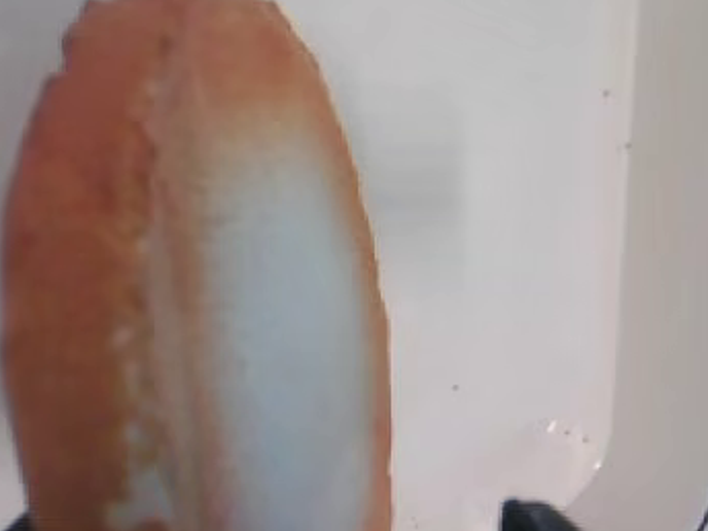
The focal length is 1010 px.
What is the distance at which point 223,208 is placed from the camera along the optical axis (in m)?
0.104

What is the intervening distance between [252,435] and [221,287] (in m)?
0.016

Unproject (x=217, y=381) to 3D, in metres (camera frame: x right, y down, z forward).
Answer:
(-0.014, 0.012, 0.099)

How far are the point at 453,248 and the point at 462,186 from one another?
0.039ft

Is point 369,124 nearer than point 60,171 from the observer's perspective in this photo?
No

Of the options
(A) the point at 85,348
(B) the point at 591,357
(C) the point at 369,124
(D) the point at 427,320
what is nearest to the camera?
(A) the point at 85,348

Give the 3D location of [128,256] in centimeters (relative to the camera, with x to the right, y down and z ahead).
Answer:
(-2.0, -0.1, 8.9)

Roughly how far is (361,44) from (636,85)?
0.061 meters

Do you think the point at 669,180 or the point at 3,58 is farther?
the point at 669,180

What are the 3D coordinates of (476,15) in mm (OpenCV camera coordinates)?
(21, -42, 175)

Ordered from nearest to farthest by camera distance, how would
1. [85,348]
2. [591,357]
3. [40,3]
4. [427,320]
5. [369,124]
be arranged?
[85,348]
[40,3]
[369,124]
[427,320]
[591,357]

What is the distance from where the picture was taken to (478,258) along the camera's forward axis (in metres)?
0.195

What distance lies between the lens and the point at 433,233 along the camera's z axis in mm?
187

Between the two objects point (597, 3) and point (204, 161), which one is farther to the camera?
point (597, 3)

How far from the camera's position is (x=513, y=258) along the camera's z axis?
0.653 feet

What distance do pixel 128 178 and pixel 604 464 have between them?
0.558ft

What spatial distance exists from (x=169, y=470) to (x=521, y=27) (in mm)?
118

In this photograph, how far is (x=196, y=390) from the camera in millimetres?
96

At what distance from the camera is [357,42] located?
166 millimetres

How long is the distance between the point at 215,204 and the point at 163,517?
0.104 feet

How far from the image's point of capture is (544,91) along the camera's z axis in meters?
0.188

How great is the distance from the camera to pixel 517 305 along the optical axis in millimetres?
204

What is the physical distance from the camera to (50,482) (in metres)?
0.089
